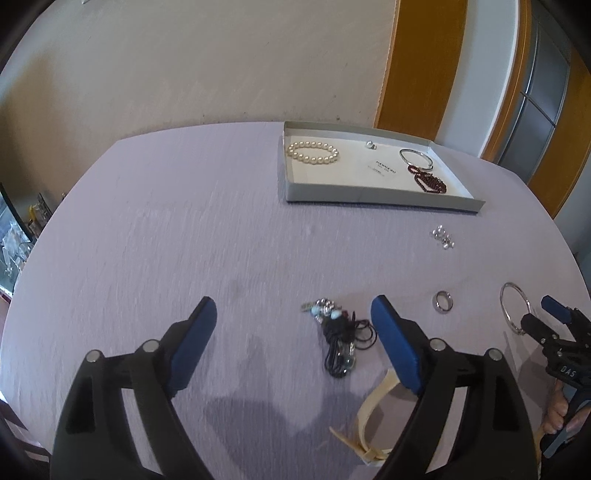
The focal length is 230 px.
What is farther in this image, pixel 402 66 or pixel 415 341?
pixel 402 66

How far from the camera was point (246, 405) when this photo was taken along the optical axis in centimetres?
11.9

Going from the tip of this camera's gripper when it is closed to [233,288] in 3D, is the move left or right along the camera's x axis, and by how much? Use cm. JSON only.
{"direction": "left", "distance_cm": 4.9}

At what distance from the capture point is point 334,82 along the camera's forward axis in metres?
0.364

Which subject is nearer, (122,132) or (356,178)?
(356,178)

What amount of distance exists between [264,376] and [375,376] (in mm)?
79

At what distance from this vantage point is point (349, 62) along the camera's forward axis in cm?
32.8

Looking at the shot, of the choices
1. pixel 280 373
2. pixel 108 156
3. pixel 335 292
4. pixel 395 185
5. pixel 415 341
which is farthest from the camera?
pixel 108 156

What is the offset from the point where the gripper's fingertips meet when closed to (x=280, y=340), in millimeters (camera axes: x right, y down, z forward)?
(-10, 37, 21)

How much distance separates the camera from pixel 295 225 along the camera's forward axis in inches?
8.84

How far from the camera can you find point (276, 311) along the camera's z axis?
0.167 metres

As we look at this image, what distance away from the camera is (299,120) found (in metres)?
0.430

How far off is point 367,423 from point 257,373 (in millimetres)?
86

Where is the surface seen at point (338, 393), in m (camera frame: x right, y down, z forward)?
(0.030, 0.104, 0.128)

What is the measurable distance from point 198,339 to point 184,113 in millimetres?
484

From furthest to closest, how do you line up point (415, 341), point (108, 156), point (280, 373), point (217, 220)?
1. point (108, 156)
2. point (217, 220)
3. point (280, 373)
4. point (415, 341)

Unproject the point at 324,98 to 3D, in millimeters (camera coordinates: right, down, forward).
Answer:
(61, -292, 392)

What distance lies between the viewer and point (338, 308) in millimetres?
170

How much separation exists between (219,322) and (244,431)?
84 millimetres

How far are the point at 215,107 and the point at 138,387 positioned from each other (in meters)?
0.490

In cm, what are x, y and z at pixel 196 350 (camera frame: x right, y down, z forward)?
(-4.2, 4.6, 8.2)

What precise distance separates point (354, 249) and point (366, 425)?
155mm

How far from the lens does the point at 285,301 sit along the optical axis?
0.565 ft

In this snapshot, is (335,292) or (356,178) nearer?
(335,292)

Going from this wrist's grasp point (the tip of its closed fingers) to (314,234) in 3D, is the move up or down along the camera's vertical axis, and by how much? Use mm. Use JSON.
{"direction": "up", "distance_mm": 42}

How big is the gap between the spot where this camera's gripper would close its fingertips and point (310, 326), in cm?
4.3

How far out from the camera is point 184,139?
0.355 m
